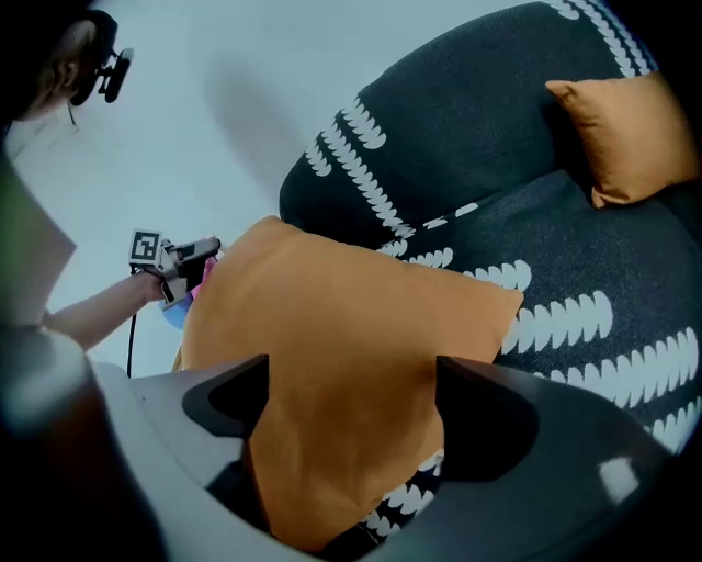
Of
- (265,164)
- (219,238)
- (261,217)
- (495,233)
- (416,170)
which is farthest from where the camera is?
(219,238)

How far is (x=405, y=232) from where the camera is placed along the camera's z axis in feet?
1.186

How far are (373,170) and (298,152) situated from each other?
0.231 metres

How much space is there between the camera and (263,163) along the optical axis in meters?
0.409

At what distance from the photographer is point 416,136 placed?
220mm

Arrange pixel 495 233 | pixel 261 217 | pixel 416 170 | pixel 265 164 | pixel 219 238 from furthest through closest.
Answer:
pixel 219 238, pixel 261 217, pixel 265 164, pixel 416 170, pixel 495 233

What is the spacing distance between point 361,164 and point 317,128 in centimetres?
16.1

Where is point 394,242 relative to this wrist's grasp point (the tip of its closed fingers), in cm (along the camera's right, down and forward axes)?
(11.0, -14.3, 27.3)

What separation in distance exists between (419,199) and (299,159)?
1.023 ft

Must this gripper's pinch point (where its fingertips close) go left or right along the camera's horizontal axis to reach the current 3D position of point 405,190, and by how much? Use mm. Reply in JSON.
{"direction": "right", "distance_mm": 115}

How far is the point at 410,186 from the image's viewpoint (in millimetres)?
286

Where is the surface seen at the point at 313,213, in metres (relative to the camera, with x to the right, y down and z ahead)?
(-0.104, -0.183, 0.432)

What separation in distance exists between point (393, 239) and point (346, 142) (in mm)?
238

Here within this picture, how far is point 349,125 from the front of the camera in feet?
0.817

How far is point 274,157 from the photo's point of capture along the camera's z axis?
1.281 feet

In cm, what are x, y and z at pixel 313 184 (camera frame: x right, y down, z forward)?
(-9.3, -23.5, 37.2)

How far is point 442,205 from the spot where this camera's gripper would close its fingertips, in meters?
0.328

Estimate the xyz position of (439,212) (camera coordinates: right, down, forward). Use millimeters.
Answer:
(179, -137, 299)

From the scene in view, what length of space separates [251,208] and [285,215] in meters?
0.228

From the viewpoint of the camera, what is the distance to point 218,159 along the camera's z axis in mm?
405

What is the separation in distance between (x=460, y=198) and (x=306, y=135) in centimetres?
37.9

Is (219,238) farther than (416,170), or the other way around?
(219,238)

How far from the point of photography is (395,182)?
29.3cm

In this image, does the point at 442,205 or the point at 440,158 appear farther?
the point at 442,205

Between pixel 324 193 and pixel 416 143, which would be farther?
pixel 324 193

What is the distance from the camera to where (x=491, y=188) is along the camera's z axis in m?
0.221
